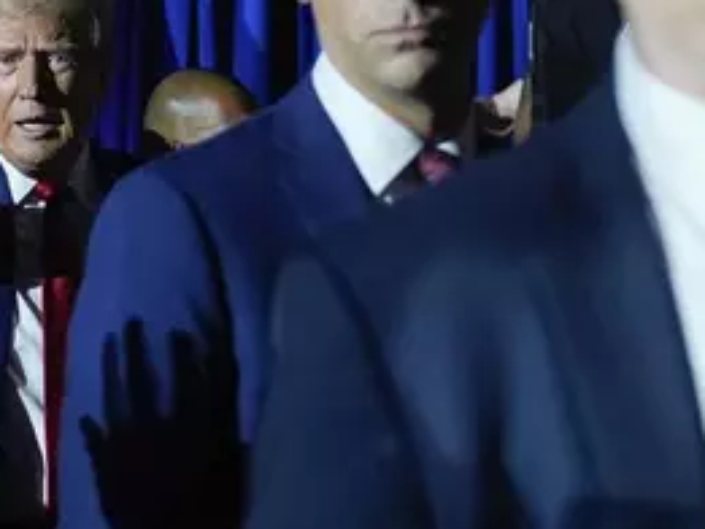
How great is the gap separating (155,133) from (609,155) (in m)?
3.72

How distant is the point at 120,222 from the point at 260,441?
0.62m

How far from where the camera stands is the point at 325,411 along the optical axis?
1.20 m

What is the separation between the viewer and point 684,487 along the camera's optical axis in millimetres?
1163

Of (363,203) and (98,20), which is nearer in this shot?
(363,203)

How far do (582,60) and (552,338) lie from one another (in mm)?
694

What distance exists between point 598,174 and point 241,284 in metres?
0.56

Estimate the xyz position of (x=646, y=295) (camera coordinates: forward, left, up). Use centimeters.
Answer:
(121, -18, -2)

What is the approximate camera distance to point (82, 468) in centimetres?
180

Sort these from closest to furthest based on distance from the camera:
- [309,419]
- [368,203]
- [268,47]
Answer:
[309,419], [368,203], [268,47]

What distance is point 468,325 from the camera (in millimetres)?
1204

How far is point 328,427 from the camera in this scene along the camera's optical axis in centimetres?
119

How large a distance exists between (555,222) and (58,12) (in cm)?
207

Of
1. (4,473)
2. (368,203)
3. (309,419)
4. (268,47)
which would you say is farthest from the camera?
(268,47)

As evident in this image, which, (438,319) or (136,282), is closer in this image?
(438,319)

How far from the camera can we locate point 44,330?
9.80 ft

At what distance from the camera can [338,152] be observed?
1794 millimetres

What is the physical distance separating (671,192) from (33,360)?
6.18 feet

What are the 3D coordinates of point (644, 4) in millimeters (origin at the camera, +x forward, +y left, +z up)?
(1217, -179, 160)

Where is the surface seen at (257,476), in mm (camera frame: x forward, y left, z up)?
(1241, 60, -133)

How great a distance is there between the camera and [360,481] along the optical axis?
46.5 inches

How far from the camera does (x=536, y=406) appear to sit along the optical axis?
1.19m

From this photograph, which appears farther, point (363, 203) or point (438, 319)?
point (363, 203)
